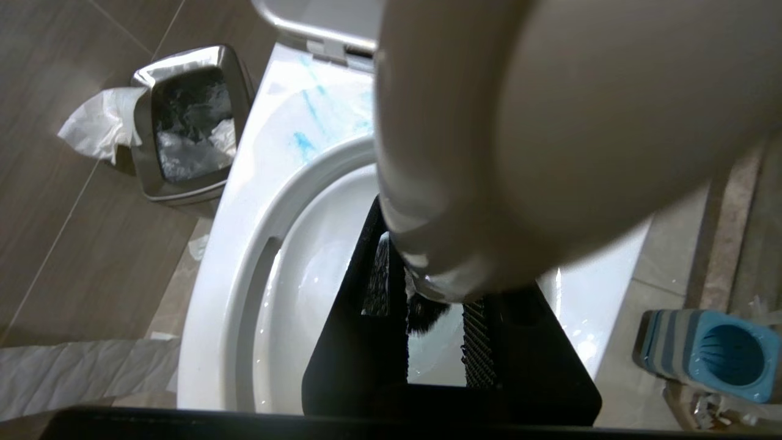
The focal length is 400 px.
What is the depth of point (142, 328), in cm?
79.2
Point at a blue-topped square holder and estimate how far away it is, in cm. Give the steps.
Location: (701, 347)
Endpoints: (699, 384), (718, 312)
Size in the image = √((718 - 699)² + (384 - 312)²) = 74 px
Physical size ≈ 10.0 cm
Distance from the camera = focal length × physical size / size in the image = 400 × 10.0 / 74 = 54.1 cm
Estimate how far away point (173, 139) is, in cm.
57.8
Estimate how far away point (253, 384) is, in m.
0.388
